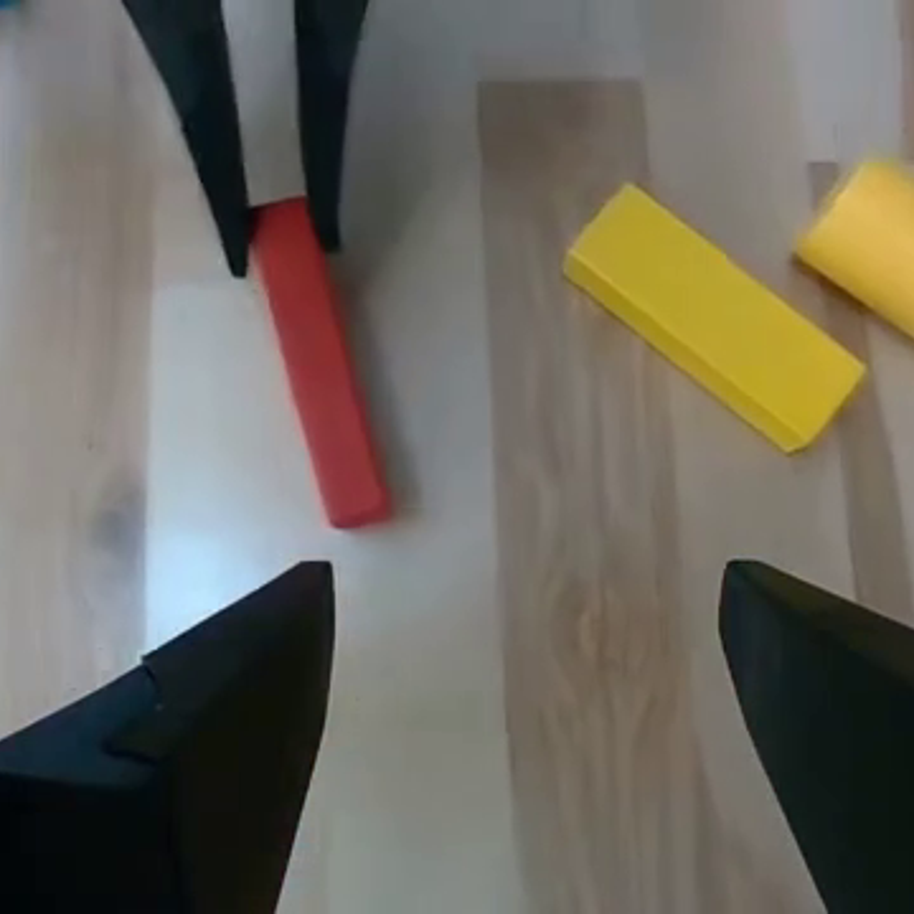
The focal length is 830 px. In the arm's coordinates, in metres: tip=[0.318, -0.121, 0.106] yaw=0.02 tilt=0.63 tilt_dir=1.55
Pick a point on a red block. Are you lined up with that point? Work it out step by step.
Red block: at (293, 257)
Going straight down, the gripper lands at: (482, 651)
Offset right in the picture ≈ -0.044 m
Offset up in the picture ≈ 0.086 m
Picture right, in the arm's axes = (cos(yaw), sin(yaw)) = (cos(0.02), sin(0.02)) = (1.000, 0.020)
Picture up, in the arm's axes = (-sin(yaw), cos(yaw)) = (-0.020, 1.000)
Move = offset right × picture right + offset up × picture up = -0.044 × (1.000, 0.020) + 0.086 × (-0.020, 1.000) = (-0.046, 0.085) m
Target = tip + move = (0.318, -0.121) + (-0.046, 0.085) = (0.272, -0.036) m
Length of the move = √((-0.046)² + 0.085²) = 0.097 m
Lined up (within 0.02 m)? 0.097 ≥ 0.02, so no
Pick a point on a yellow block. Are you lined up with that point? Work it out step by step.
Yellow block: at (663, 280)
Going straight down, the gripper lands at: (482, 651)
Offset right in the picture ≈ 0.045 m
Offset up in the picture ≈ 0.087 m
Picture right, in the arm's axes = (cos(yaw), sin(yaw)) = (cos(0.02), sin(0.02)) = (1.000, 0.020)
Picture up, in the arm's axes = (-sin(yaw), cos(yaw)) = (-0.020, 1.000)
Move = offset right × picture right + offset up × picture up = 0.045 × (1.000, 0.020) + 0.087 × (-0.020, 1.000) = (0.043, 0.088) m
Target = tip + move = (0.318, -0.121) + (0.043, 0.088) = (0.361, -0.033) m
Length of the move = √(0.043² + 0.088²) = 0.098 m
Lined up (within 0.02 m)? 0.098 ≥ 0.02, so no
